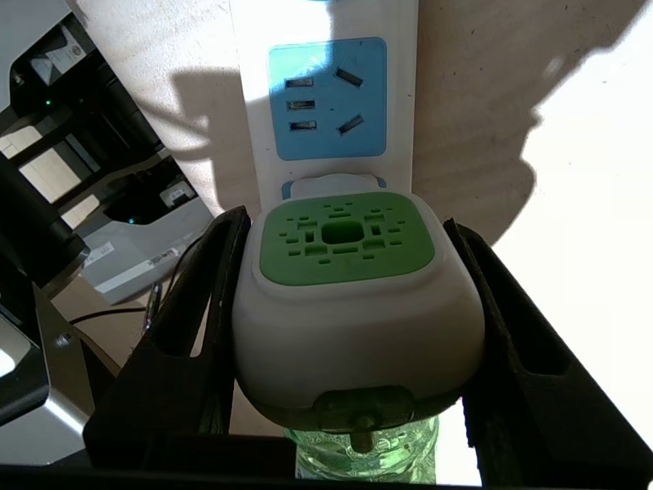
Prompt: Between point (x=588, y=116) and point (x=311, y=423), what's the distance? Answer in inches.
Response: 5.6 in

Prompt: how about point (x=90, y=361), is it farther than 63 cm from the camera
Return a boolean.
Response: False

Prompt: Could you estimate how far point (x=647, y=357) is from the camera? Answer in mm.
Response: 206 mm

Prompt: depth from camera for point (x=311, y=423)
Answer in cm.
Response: 8.1 cm

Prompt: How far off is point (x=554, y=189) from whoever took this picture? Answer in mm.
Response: 173 mm

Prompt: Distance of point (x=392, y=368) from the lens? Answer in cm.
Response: 7.9 cm

